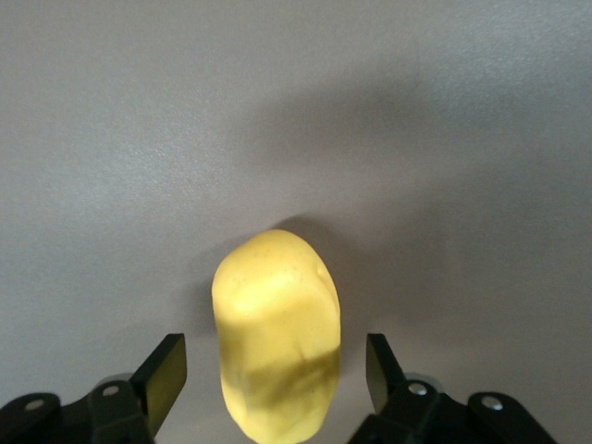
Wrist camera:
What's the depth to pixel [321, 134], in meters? 0.158 meters
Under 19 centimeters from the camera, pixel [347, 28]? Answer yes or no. Yes
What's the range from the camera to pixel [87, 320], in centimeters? 17.9 centimeters
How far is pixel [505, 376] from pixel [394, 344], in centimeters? 5.8 centimeters
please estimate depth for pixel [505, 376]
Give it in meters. 0.176 meters
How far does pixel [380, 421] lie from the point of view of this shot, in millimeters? 87 millimeters
